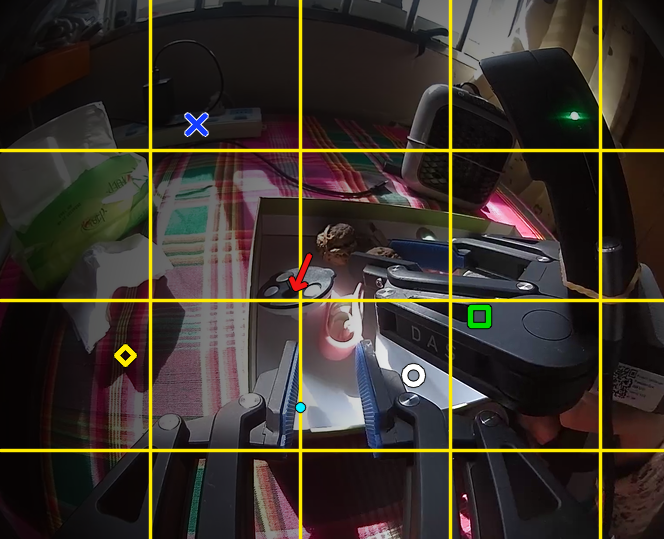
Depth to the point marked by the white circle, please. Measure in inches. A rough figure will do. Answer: 6 inches
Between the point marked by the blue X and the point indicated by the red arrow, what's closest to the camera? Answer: the point indicated by the red arrow
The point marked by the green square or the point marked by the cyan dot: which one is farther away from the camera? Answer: the point marked by the cyan dot
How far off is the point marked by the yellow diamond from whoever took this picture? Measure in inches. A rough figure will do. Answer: 5 inches
